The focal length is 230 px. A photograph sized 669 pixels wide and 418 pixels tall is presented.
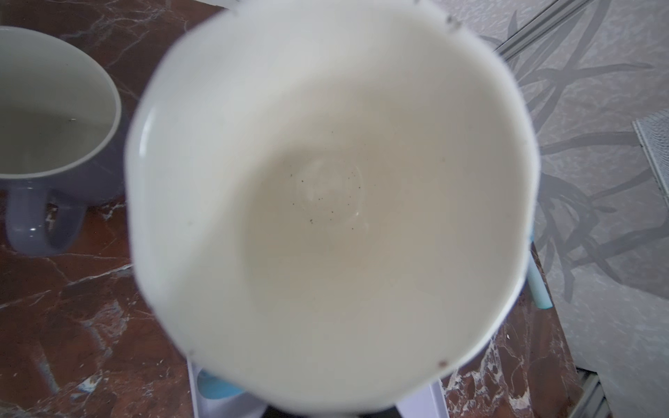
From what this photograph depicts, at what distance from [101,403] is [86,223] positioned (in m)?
0.13

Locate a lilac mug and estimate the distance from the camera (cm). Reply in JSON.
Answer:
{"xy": [55, 108], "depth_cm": 19.9}

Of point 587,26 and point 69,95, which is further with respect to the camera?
point 587,26

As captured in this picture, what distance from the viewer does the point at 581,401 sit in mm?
475

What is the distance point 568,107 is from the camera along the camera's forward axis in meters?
0.51

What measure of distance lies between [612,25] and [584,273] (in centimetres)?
46.9

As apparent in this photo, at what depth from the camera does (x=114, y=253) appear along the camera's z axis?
20.3 cm

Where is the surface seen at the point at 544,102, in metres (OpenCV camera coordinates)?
(0.490, -0.230, 0.544)

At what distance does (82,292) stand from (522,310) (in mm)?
643

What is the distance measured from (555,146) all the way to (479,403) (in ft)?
1.75

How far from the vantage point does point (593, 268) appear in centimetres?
51.1

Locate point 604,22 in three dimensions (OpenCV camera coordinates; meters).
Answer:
(0.525, -0.336, 0.453)

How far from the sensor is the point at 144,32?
0.25 meters

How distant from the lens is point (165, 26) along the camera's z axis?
264 mm

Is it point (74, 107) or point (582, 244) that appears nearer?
point (74, 107)

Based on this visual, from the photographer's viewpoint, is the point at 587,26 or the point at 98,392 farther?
the point at 587,26

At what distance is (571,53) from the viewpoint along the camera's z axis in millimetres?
495

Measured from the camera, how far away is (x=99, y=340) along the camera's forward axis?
0.19 metres
